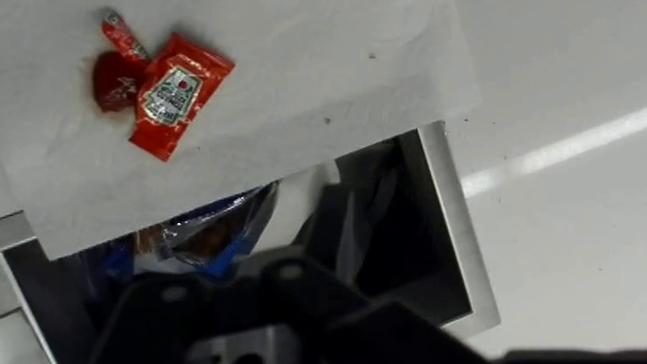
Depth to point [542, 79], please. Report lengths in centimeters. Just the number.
41.4
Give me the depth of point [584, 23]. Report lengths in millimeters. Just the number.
407
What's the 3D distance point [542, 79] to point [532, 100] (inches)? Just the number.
0.6
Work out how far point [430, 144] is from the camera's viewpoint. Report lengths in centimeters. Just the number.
41.5
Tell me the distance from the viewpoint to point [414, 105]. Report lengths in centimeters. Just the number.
40.5
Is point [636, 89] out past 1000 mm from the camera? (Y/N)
N
